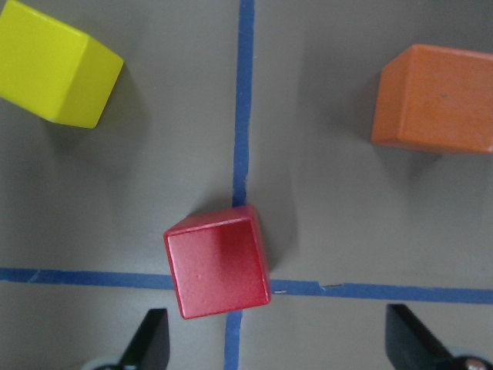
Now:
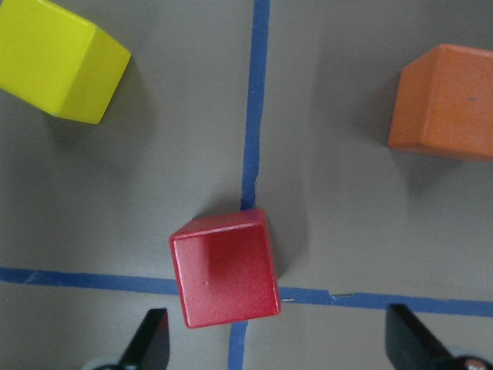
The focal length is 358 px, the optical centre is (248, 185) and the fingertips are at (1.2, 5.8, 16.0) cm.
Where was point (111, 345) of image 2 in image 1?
[112, 339]
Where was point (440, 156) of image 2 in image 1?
[419, 150]
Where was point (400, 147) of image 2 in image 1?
[382, 143]
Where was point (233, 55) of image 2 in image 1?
[221, 59]
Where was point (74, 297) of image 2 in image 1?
[76, 295]
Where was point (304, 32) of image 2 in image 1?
[288, 36]
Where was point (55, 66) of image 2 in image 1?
[52, 75]
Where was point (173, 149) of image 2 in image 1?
[166, 150]
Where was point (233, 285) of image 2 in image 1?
[225, 277]
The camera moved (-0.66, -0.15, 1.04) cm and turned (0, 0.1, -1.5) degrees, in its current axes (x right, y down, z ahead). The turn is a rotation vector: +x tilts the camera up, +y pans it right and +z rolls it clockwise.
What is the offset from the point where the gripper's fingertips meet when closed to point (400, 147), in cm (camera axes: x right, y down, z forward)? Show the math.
In image 1: (382, 143)
Lens distortion: small
Corrected for the turn = (382, 143) rotated by (0, -0.1, 1.5) degrees = (382, 147)
Shift in x = 382 - 400 = -18 px
Pixels from centre = 382 - 248 = 134 px
Depth = (focal length * move right - pixels from centre * move ahead) / shift = (358 * (-0.66) - 134 * 1.04) / (-18) = (-236.28 - 139.36) / (-18) = -375.64 / (-18) = 20.9 cm
Right of the camera = (x - centre x) * depth / focal length = (400 - 248) * 20.9 / 358 = 8.9 cm
Down from the camera = (y - centre y) * depth / focal length = (147 - 185) * 20.9 / 358 = -2.2 cm
Offset = (right, down, depth) - fingertips = (8.9, -2.2, 20.9) - (1.2, 5.8, 16.0) = (7.7, -8.0, 4.9) cm
If I closed now, would that point be between the fingertips? no
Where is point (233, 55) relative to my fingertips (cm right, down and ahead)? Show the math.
In image 1: (221, 59)
Lens distortion: small
Corrected for the turn = (221, 59) rotated by (0, -0.1, 1.5) degrees = (224, 58)
Shift in x = 224 - 233 = -9 px, too small to triangulate
Depth by eye: about 21.9 cm
Right of the camera = (x - centre x) * depth / focal length = (233 - 248) * 21.9 / 358 = -0.9 cm
Down from the camera = (y - centre y) * depth / focal length = (55 - 185) * 21.9 / 358 = -8.0 cm
Offset = (right, down, depth) - fingertips = (-0.9, -8.0, 21.9) - (1.2, 5.8, 16.0) = (-2.1, -13.8, 5.9) cm
If I closed now, would that point be between the fingertips? no
